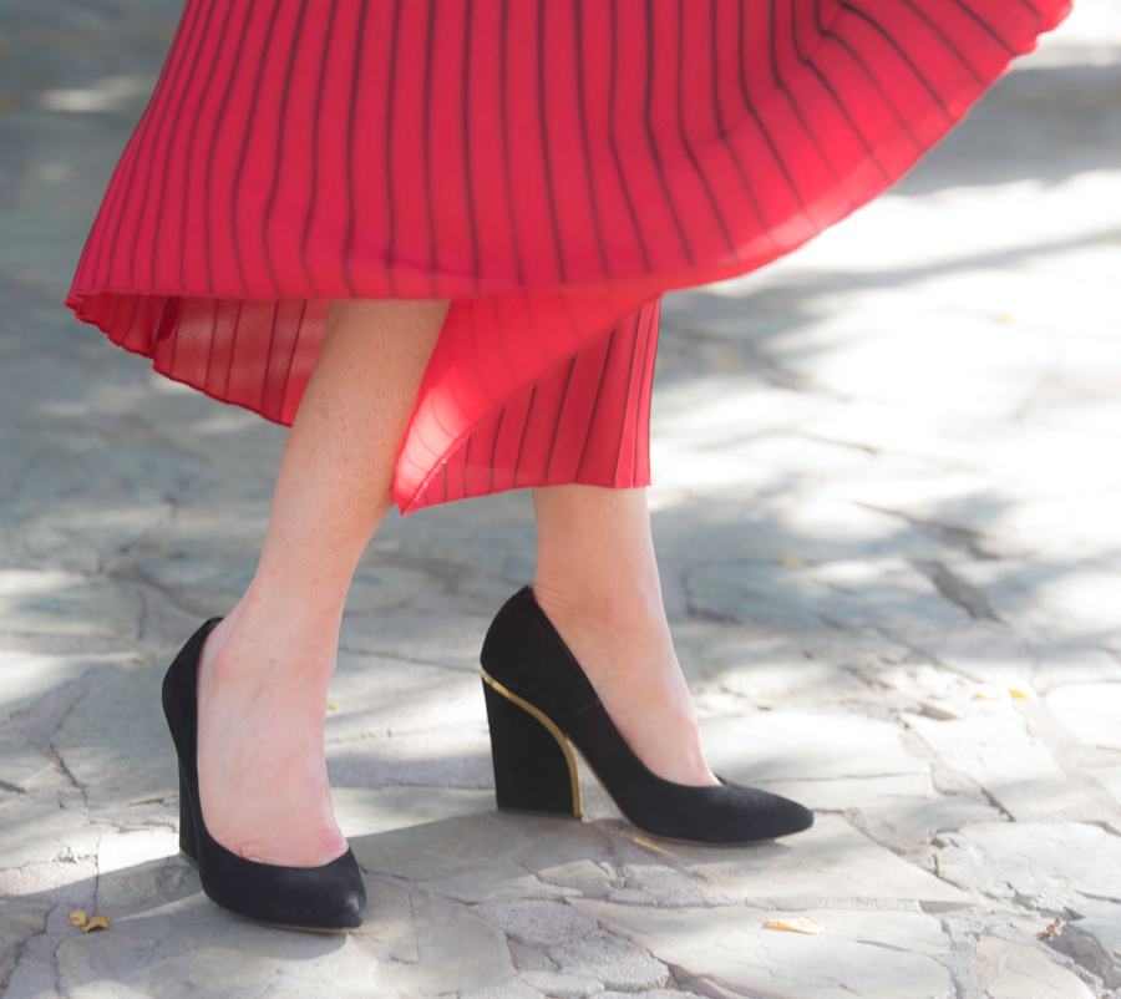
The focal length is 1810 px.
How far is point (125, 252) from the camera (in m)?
0.996
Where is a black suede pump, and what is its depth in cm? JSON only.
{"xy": [579, 716], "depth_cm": 118.2}
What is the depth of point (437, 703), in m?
1.417
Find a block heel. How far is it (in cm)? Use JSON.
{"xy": [529, 757], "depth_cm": 120.3}
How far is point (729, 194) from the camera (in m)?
0.926
